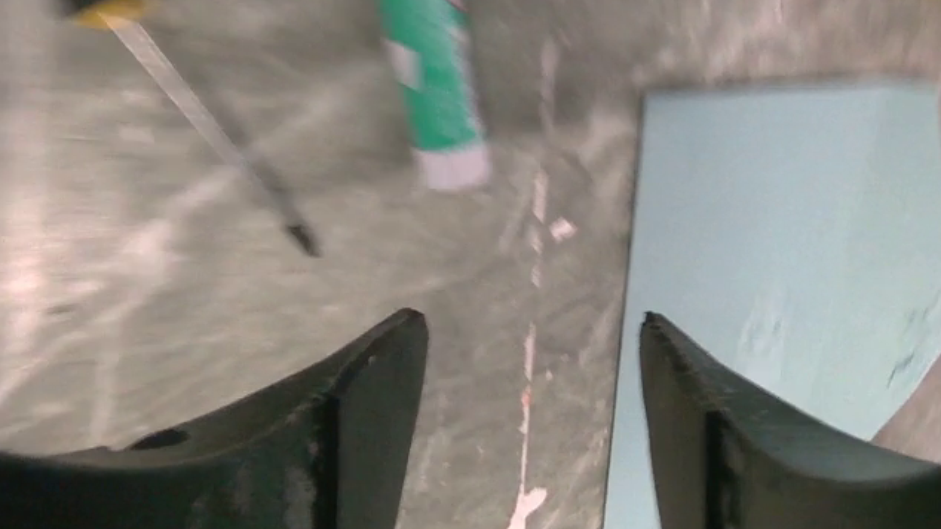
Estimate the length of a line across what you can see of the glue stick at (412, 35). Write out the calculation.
True span ≈ 2.1 cm
Opposite edges: (384, 42), (465, 24)
Span in pixels = √((465 - 384)² + (42 - 24)²) = 83 px
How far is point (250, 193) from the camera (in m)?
0.17
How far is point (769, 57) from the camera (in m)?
0.23
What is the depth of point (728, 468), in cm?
7.3
